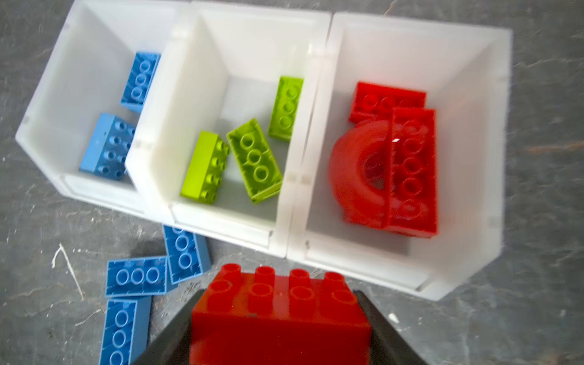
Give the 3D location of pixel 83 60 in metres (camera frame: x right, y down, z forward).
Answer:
(-0.192, -0.113, 0.200)

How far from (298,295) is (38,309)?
33.0 cm

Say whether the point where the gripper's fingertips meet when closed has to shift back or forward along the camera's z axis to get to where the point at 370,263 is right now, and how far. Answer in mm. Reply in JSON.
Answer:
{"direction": "forward", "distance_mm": 61}

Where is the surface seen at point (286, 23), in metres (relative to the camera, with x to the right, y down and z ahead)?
(0.006, -0.119, 0.162)

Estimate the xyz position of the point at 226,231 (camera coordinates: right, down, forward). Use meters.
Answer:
(-0.046, 0.040, 0.178)

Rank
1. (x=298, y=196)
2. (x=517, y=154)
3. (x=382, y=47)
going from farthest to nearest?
(x=517, y=154) > (x=382, y=47) > (x=298, y=196)

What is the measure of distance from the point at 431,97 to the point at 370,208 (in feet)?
0.409

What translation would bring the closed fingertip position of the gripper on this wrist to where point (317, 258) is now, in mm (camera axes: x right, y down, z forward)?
(32, 7, 70)

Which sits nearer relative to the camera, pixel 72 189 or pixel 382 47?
pixel 382 47

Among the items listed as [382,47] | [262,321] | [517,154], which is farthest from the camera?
[517,154]

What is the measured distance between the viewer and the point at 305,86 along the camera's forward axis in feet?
0.488

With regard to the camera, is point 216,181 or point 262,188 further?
point 216,181

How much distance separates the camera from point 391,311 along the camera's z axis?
7.31 inches

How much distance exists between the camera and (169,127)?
6.52 inches

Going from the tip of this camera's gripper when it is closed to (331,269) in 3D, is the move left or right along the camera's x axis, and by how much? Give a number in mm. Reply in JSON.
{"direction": "right", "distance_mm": 44}

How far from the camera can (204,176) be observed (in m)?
0.193

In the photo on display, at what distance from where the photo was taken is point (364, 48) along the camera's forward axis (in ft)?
0.541

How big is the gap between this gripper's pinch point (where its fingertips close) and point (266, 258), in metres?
0.116

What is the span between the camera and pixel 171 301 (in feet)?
0.694

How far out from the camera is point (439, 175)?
167 millimetres

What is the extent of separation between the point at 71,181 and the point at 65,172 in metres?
0.012

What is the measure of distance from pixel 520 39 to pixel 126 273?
0.465m

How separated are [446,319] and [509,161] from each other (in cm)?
15.2

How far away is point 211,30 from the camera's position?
0.187m

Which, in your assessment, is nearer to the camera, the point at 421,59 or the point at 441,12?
the point at 421,59

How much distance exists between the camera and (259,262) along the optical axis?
0.208 m

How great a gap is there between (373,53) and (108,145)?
27.2 centimetres
